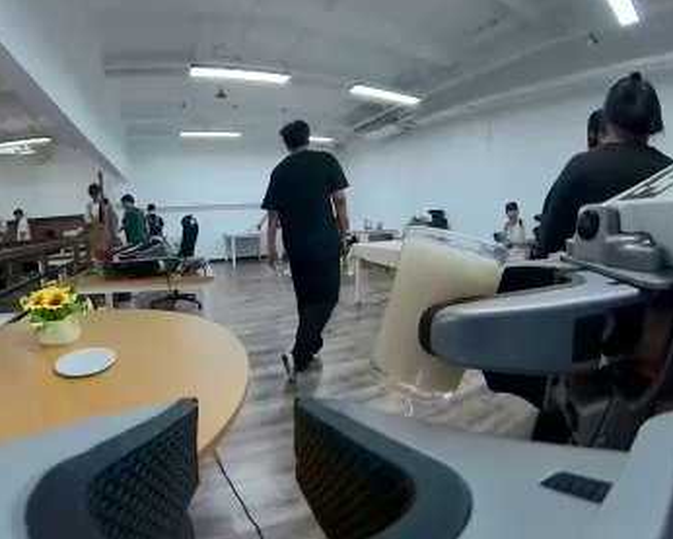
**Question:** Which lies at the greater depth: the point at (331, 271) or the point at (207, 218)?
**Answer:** The point at (207, 218).

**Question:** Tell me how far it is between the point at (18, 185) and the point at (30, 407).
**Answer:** 6.72 metres.

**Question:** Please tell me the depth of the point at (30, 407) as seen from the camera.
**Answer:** 0.32 metres.

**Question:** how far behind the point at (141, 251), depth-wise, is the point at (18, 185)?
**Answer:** 2.00 metres.

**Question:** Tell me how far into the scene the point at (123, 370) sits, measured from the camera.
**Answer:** 0.53 metres.

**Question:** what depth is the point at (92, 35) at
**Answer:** 2.05 metres.

